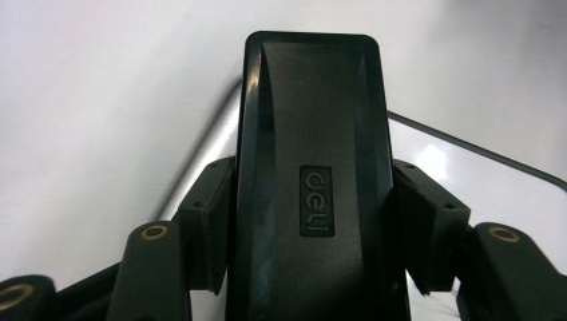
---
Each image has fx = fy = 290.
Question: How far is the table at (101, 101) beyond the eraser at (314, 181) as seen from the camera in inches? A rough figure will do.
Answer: ~2 in.

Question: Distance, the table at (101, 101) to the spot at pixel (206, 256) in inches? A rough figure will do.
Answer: ~4 in.

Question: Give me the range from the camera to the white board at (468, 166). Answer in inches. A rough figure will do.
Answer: ~5 in.

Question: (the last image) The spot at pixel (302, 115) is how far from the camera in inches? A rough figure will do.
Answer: ~3 in.

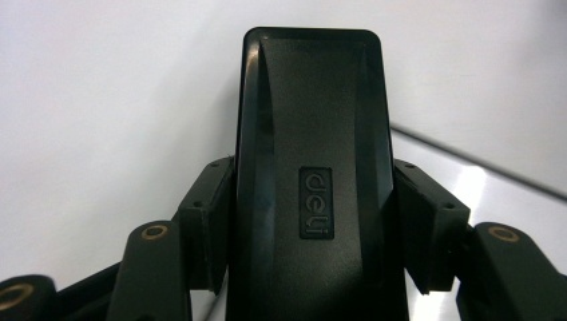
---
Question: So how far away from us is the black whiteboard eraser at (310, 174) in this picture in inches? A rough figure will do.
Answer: ~3 in.

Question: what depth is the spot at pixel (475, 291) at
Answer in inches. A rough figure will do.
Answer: ~2 in.

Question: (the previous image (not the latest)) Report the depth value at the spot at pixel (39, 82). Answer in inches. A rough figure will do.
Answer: ~5 in.

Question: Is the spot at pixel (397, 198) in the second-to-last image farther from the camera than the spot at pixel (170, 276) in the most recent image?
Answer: Yes.

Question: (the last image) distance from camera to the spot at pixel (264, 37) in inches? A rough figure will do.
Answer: ~4 in.

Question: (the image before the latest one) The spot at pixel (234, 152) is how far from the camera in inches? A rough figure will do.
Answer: ~5 in.

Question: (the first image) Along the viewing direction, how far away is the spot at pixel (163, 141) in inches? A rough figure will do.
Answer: ~5 in.

